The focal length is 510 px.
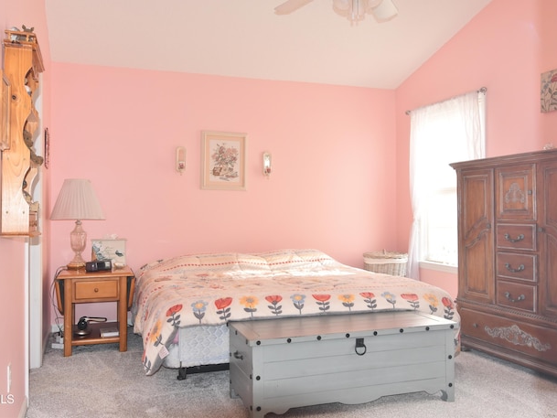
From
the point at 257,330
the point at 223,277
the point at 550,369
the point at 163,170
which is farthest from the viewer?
the point at 163,170

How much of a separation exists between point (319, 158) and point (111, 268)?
7.75 ft

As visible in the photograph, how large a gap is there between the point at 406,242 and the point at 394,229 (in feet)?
0.78

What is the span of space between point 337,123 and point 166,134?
1794 mm

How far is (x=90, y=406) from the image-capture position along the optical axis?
8.94ft

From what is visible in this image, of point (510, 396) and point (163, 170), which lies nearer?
point (510, 396)

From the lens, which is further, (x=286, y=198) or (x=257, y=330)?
(x=286, y=198)

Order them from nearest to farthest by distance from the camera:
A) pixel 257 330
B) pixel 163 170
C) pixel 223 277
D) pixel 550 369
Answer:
pixel 257 330
pixel 550 369
pixel 223 277
pixel 163 170

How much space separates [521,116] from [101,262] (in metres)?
3.45

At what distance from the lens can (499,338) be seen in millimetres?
3515

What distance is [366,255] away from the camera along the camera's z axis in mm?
5193

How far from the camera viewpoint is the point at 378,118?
5.54m

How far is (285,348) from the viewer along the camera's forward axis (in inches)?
98.7

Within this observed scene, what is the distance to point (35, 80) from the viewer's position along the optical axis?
7.24 ft

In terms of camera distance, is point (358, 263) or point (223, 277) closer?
point (223, 277)

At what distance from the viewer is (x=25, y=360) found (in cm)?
263

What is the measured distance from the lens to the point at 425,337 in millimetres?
2751

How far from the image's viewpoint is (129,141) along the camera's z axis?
4.64 metres

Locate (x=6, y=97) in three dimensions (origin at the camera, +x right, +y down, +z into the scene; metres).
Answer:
(-0.98, -0.40, 1.84)

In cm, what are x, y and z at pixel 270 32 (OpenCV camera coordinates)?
(-7, -153, 443)

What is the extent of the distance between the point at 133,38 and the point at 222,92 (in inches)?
38.5

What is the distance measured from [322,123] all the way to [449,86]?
1.29 metres

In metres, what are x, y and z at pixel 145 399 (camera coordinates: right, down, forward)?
(-0.73, 1.05, 2.83)
